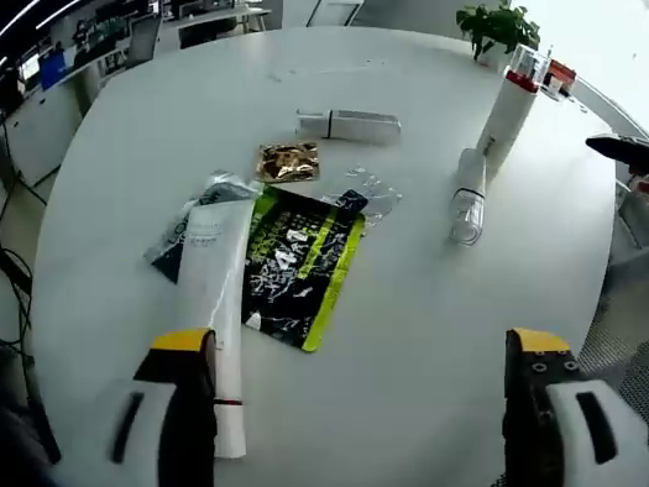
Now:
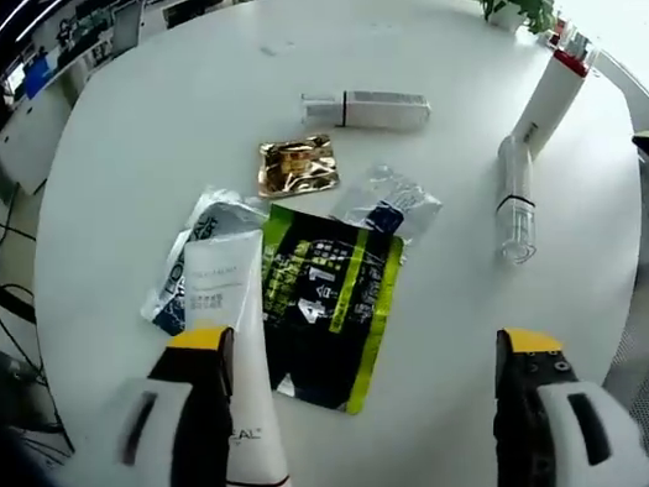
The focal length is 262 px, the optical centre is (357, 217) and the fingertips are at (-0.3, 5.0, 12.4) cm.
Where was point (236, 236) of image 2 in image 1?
[233, 202]
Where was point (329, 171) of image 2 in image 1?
[313, 167]
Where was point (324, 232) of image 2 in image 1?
[303, 207]
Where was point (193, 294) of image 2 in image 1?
[192, 238]
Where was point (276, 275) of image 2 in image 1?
[261, 232]
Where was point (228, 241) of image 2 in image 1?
[226, 205]
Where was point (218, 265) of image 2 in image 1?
[215, 220]
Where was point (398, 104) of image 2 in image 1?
[373, 121]
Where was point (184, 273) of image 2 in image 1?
[187, 227]
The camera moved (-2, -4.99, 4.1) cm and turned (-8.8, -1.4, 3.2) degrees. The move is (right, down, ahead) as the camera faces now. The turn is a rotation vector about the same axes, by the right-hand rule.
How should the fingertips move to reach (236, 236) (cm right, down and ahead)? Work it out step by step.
In image 1: (233, 202)
Lens distortion: small
With the camera's turn undone = (233, 202) rotated by (8.8, 1.4, -3.2) degrees = (237, 168)
Parallax in y = 168 - 236 = -68 px
Pixels from centre = 168 - 217 = -49 px
Depth = (focal length * move down - pixels from centre * move ahead) / parallax = (262 * (-4.99) - (-49) * 4.1) / (-68) = (-1307.38 - (-200.9)) / (-68) = -1106.48 / (-68) = 16.3 cm
Right of the camera: about -8.1 cm
Down from the camera: about 1.3 cm
Offset = (right, down, depth) - fingertips = (-8.1, 1.3, 16.3) - (-0.3, 5.0, 12.4) = (-7.8, -3.7, 3.9) cm
Between the fingers? no
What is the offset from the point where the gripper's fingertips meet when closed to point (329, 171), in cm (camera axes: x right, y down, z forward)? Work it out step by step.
In image 1: (313, 167)
Lens distortion: small
With the camera's turn undone = (313, 167) rotated by (8.8, 1.4, -3.2) degrees = (314, 127)
Parallax in y = 127 - 171 = -44 px
Pixels from centre = 127 - 217 = -90 px
Depth = (focal length * move down - pixels from centre * move ahead) / parallax = (262 * (-4.99) - (-90) * 4.1) / (-44) = (-1307.38 - (-369)) / (-44) = -938.38 / (-44) = 21.3 cm
Right of the camera = (x - centre x) * depth / focal length = (329 - 357) * 21.3 / 262 = -2.3 cm
Down from the camera = (y - centre y) * depth / focal length = (171 - 217) * 21.3 / 262 = -3.7 cm
Offset = (right, down, depth) - fingertips = (-2.3, -3.7, 21.3) - (-0.3, 5.0, 12.4) = (-2.0, -8.7, 8.9) cm
Between the fingers? no
